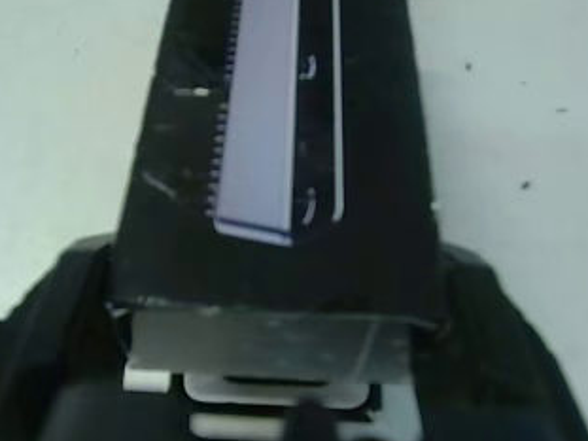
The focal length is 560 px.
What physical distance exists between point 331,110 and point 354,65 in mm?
14

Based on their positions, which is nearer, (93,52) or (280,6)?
(280,6)

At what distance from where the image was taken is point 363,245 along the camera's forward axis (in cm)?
9.3

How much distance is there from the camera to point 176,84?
0.11 meters

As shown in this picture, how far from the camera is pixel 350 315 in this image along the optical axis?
0.09m

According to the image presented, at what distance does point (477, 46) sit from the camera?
207mm

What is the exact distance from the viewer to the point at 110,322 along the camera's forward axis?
89 millimetres

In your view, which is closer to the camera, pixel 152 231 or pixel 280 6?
pixel 152 231

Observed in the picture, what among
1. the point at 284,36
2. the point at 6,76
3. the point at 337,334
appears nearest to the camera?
the point at 337,334

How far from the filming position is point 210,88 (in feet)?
0.37

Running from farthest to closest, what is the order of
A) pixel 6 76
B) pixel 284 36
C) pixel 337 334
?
1. pixel 6 76
2. pixel 284 36
3. pixel 337 334

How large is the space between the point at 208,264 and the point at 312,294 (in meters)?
0.02

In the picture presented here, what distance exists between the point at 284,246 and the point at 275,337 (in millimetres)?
15

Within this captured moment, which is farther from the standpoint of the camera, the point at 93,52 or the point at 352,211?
the point at 93,52

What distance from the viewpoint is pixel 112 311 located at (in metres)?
0.09

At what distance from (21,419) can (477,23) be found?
198 mm

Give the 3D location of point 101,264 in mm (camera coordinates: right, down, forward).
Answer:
(-32, 7, 92)

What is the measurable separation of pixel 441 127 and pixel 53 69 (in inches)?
5.03

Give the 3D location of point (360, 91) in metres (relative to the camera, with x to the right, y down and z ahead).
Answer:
(0.013, -0.025, 0.115)

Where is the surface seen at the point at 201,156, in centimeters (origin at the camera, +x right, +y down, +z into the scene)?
(-1.7, -1.2, 10.3)

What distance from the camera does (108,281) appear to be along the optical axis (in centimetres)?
9.0

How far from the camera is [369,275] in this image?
0.295 feet
